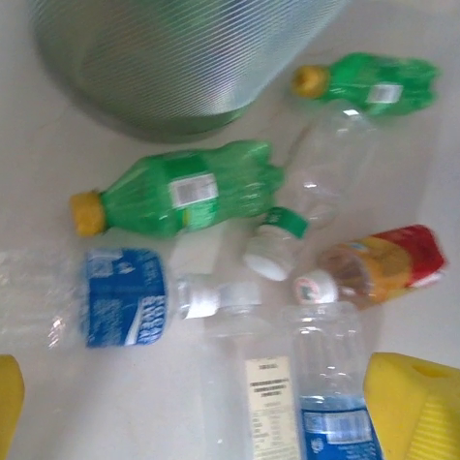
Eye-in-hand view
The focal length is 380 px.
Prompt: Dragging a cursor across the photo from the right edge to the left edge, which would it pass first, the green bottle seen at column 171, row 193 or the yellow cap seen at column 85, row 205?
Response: the green bottle

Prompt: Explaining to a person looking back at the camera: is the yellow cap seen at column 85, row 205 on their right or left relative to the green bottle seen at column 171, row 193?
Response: right

